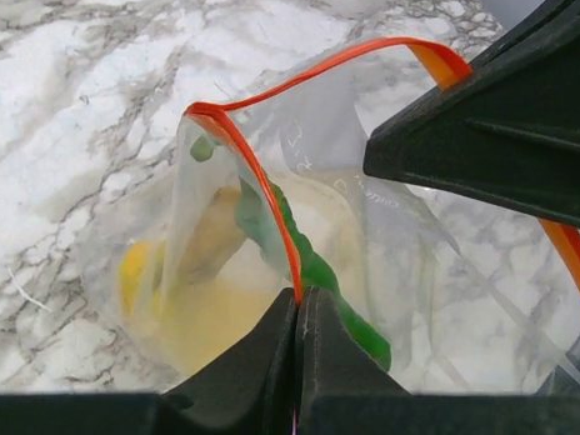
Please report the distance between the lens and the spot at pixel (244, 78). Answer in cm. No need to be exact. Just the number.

48

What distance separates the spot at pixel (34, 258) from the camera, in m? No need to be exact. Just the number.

0.38

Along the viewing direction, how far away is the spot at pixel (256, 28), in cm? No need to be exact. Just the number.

51

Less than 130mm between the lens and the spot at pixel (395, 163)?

No

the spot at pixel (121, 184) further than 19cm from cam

Yes

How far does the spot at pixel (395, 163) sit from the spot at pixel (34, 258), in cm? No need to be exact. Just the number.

29

